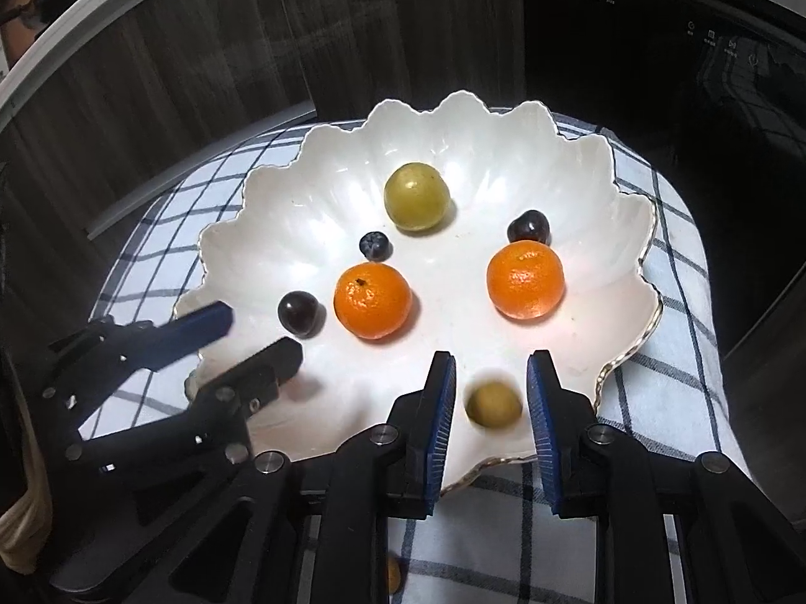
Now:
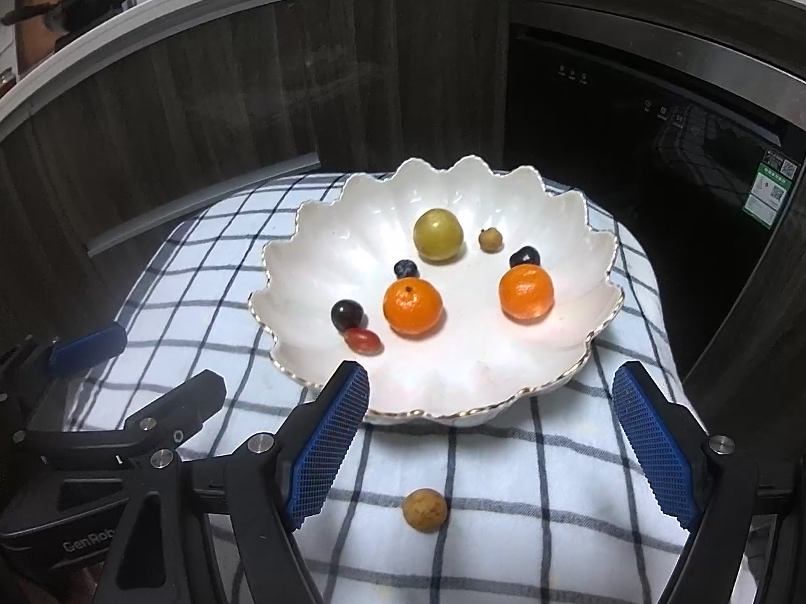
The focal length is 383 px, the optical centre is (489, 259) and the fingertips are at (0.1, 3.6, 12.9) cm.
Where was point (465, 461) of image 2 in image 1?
[430, 516]
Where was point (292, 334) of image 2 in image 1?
[228, 340]
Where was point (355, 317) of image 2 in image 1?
[306, 314]
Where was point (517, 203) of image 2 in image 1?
[521, 151]
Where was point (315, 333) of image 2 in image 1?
[258, 335]
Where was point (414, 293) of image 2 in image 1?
[368, 289]
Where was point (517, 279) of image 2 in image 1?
[511, 265]
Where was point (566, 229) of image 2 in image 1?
[586, 188]
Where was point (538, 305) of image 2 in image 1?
[539, 302]
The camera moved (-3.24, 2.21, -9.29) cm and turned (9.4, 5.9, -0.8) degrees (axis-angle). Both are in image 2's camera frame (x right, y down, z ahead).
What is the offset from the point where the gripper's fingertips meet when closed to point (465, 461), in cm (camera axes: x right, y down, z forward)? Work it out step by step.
Same point in image 1: (430, 516)
Lens distortion: too large to triangulate
Estimated depth ~ 22.9 cm
Right of the camera ~ -1.6 cm
Down from the camera ~ 13.4 cm
Offset = (right, down, depth) - fingertips = (-1.6, 13.4, 22.9) - (0.1, 3.6, 12.9) = (-1.7, 9.8, 10.0) cm
If I closed now, would that point be between the fingertips? no
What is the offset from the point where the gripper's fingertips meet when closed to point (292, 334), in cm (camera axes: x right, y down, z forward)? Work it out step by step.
Same point in image 1: (228, 340)
Lens distortion: too large to triangulate
Estimated depth ~ 25.8 cm
Right of the camera ~ -14.9 cm
Down from the camera ~ 5.7 cm
Offset = (right, down, depth) - fingertips = (-14.9, 5.7, 25.8) - (0.1, 3.6, 12.9) = (-15.0, 2.1, 12.9) cm
If I closed now, would that point be between the fingertips? no
